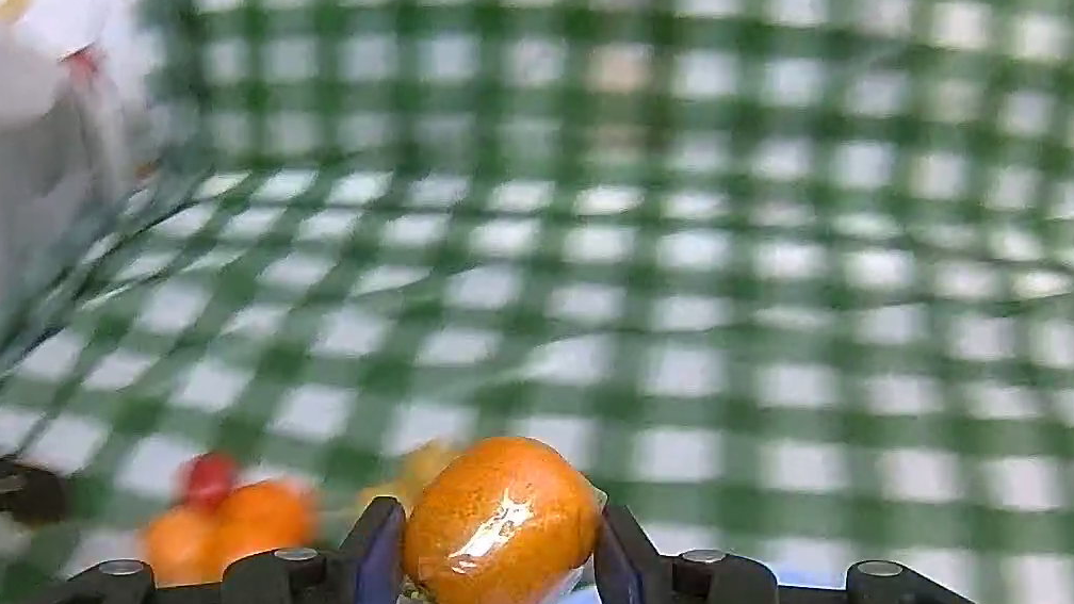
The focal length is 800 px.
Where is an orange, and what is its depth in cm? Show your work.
Location: (502, 525)
Opposite edges: (426, 485), (571, 581)
Apparent size = sqrt((571 - 426)^2 + (581 - 485)^2) = 174 px
Physical size ≈ 3.1 cm
Distance from the camera = focal length * physical size / apparent size = 800 * 3.1 / 174 = 14.3 cm
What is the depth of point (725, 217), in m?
0.521
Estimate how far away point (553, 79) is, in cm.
54.7
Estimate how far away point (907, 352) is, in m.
0.413
